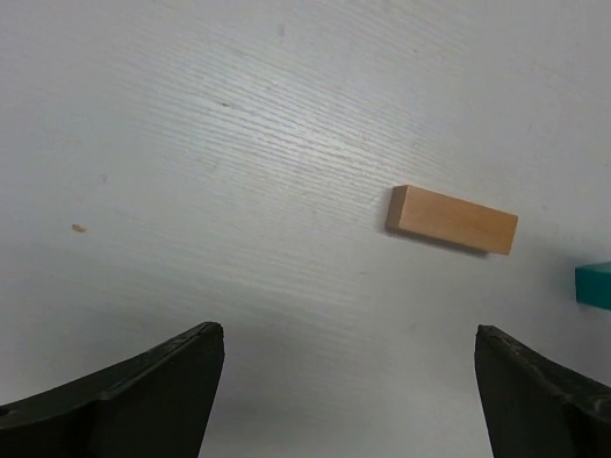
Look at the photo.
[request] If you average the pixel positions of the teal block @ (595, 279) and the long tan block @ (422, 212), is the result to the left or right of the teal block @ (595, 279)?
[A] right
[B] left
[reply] B
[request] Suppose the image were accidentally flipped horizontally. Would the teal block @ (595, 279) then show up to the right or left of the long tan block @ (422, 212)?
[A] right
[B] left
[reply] B
